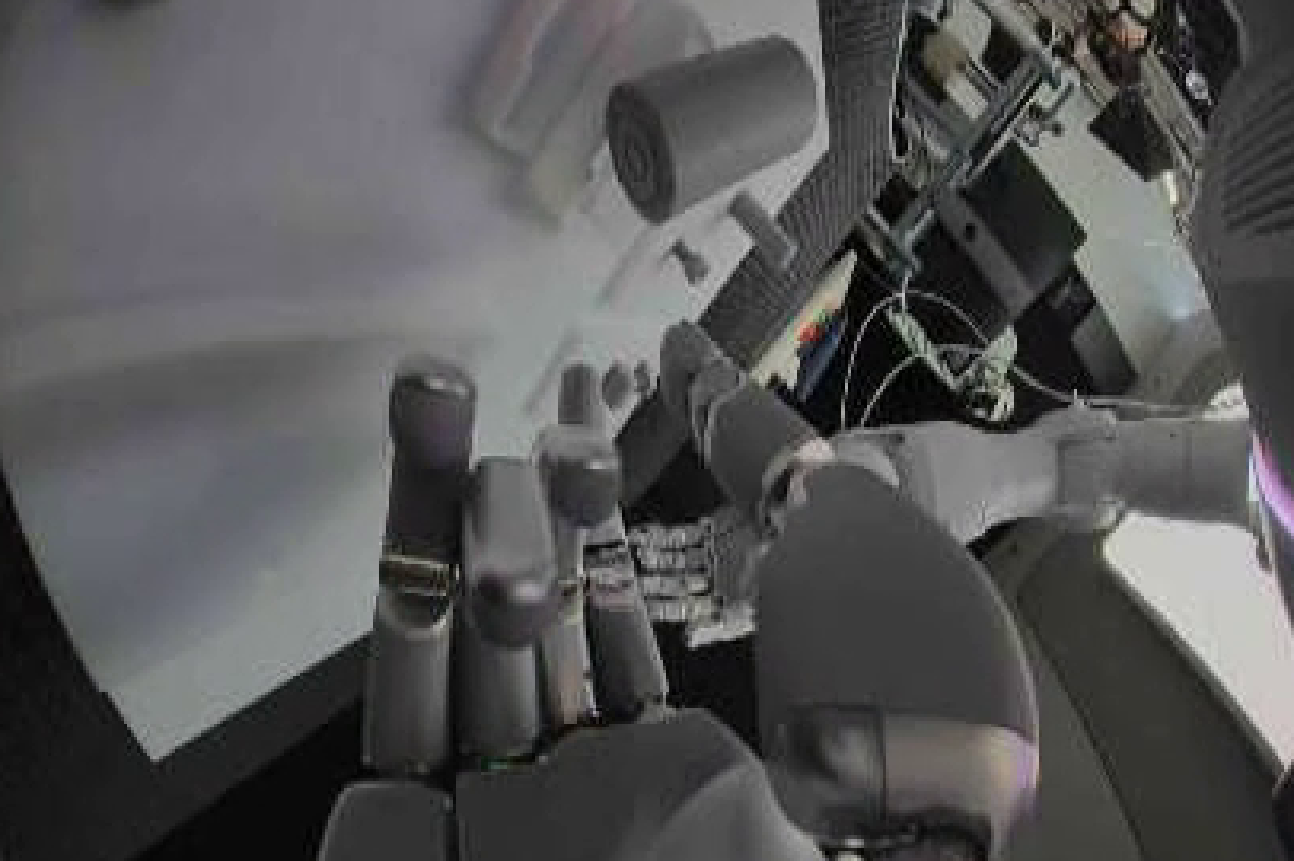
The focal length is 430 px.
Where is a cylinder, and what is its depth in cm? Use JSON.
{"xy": [686, 132], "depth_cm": 9.5}
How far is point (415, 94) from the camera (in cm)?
7.5
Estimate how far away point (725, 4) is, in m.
0.119
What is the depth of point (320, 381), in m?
0.104
